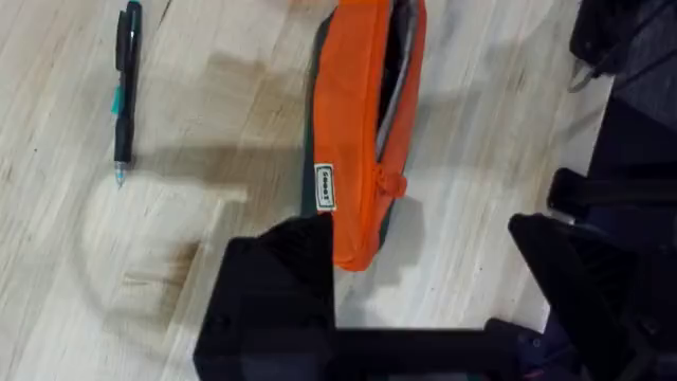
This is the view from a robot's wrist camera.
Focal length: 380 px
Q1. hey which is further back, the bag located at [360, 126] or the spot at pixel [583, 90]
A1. The spot at pixel [583, 90].

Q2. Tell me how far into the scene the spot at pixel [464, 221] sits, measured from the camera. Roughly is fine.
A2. 38 cm.

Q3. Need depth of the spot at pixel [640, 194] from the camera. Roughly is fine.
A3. 33 cm.

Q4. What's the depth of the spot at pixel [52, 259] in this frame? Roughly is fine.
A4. 29 cm.

